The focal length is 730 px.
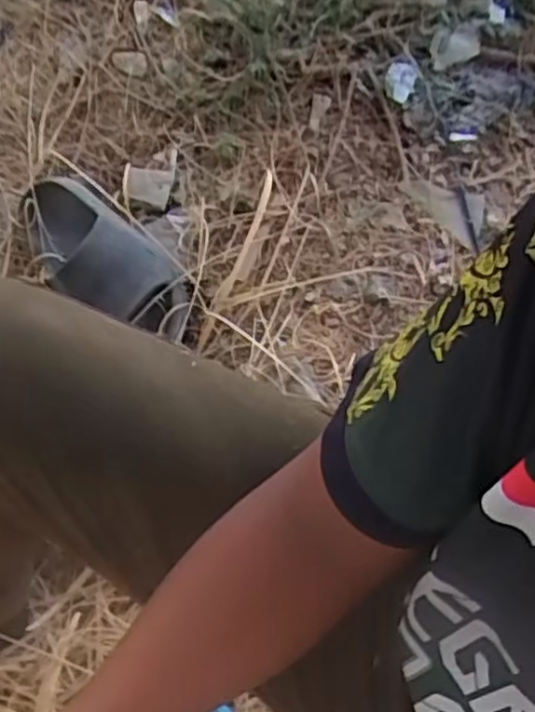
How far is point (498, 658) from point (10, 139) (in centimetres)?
85.8

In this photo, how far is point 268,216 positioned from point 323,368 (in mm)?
200

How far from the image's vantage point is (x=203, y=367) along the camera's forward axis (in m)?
0.451

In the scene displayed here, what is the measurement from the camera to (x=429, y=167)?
2.913ft

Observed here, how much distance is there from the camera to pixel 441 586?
1.061 ft

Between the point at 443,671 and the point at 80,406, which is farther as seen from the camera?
the point at 80,406

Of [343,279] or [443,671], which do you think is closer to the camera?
[443,671]

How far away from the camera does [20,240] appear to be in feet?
2.864

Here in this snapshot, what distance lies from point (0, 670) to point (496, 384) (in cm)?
66.3

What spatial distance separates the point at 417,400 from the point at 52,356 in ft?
0.701

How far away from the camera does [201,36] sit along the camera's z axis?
2.970 ft

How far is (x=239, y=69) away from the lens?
0.927 metres

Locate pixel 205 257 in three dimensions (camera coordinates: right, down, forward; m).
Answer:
(-0.074, -0.116, 0.876)

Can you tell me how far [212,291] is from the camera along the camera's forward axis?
2.854ft

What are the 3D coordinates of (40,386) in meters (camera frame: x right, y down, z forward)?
(-0.128, 0.018, 0.409)

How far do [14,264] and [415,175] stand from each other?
19.14 inches

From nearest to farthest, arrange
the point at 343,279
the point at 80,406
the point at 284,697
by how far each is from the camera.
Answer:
1. the point at 80,406
2. the point at 284,697
3. the point at 343,279

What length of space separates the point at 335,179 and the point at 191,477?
0.565 m

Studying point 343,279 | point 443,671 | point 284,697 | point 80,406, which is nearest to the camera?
point 443,671

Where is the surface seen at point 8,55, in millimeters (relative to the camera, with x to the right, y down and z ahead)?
(-335, -388, 957)

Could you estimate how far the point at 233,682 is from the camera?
0.384 m

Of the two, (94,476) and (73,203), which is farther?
(73,203)

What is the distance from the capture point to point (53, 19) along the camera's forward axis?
963mm
